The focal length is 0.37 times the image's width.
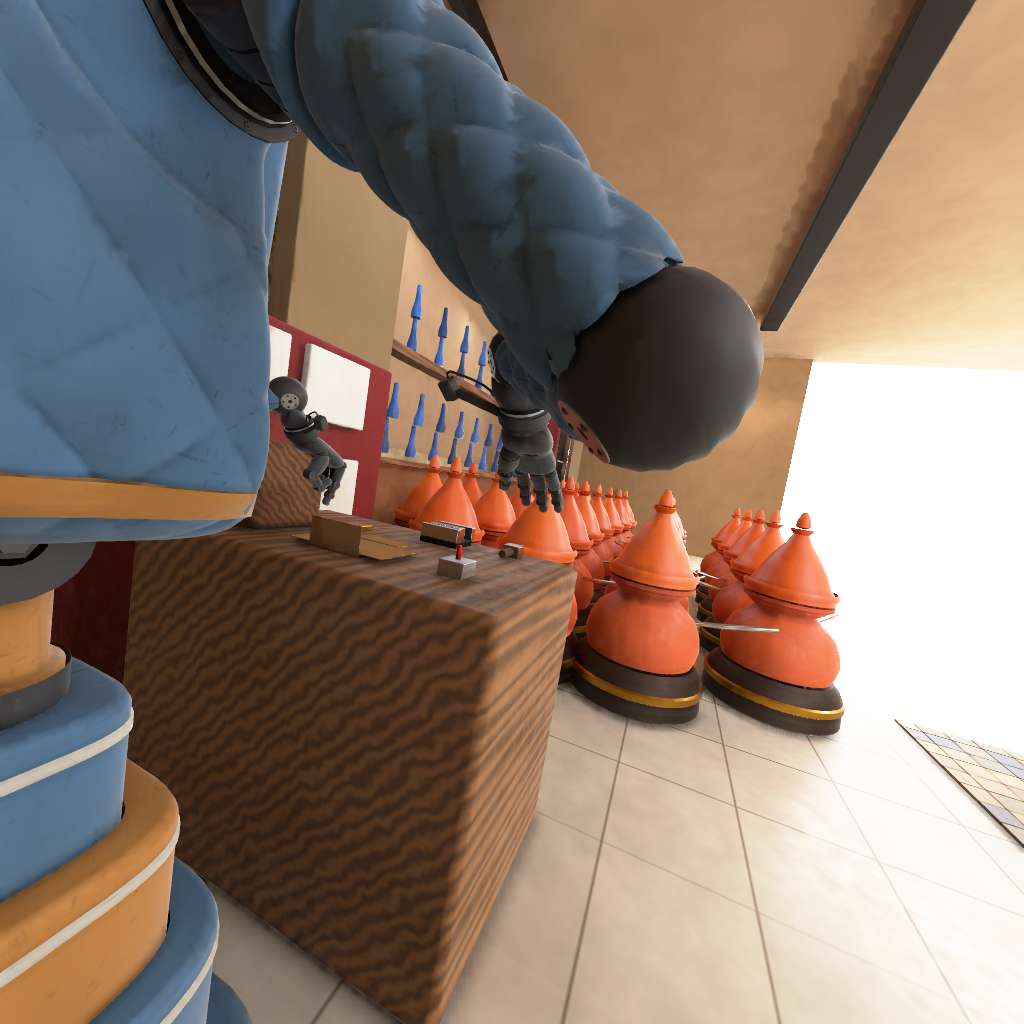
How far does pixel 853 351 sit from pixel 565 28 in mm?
6942

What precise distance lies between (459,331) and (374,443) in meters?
3.61

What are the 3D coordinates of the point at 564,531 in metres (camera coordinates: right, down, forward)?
(0.276, 0.102, 2.209)

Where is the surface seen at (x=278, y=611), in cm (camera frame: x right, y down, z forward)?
(-46.1, 19.7, 83.1)

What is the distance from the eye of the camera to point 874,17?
2.48 m

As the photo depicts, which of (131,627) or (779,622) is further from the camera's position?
(779,622)

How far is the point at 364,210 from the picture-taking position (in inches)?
82.05

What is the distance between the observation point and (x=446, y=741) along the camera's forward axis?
69.9 cm

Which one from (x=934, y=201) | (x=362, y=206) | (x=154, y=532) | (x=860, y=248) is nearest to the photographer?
(x=154, y=532)

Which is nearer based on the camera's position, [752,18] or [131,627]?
[131,627]

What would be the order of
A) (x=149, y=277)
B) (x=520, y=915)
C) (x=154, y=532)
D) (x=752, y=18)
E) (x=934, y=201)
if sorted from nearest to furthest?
(x=149, y=277), (x=154, y=532), (x=520, y=915), (x=752, y=18), (x=934, y=201)

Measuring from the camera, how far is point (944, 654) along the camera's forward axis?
12.945 ft

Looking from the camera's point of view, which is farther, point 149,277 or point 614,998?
point 614,998

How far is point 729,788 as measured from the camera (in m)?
1.54

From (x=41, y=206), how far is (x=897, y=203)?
5.84 m

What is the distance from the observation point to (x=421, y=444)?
16.311 ft

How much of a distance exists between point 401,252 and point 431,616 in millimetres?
2393

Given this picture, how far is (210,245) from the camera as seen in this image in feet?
0.92

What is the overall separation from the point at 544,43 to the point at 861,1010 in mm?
4804

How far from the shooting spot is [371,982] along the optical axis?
76.6 cm

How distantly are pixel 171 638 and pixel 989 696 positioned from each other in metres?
4.74

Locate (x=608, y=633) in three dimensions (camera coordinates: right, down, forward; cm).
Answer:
(45.6, 57.5, 199.0)

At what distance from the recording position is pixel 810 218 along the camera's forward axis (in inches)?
165.04
